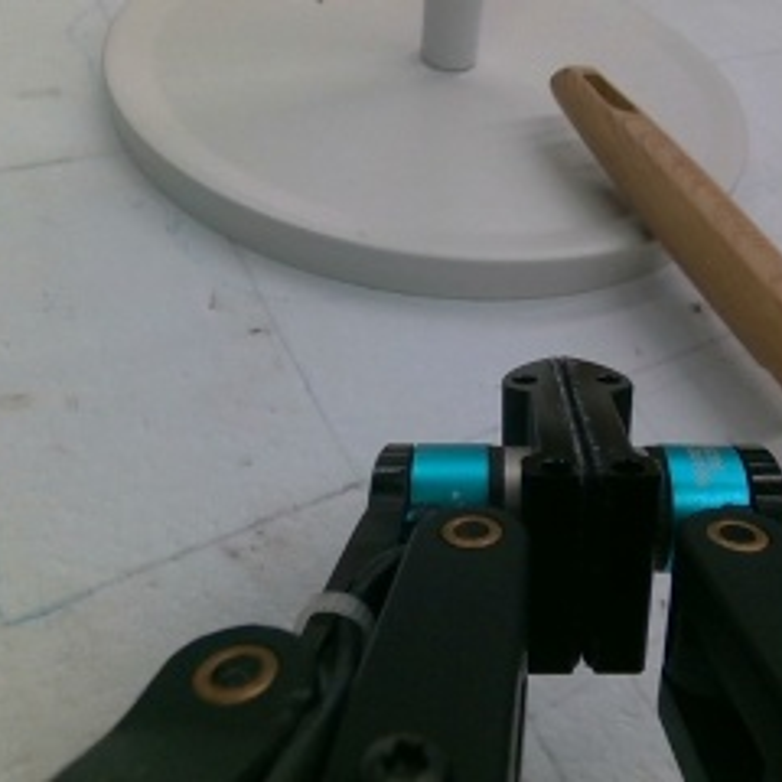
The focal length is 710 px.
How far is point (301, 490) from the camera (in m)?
0.139
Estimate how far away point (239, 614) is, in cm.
12.2
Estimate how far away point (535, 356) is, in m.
0.173
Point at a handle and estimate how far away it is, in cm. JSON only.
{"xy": [715, 246], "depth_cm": 17.1}
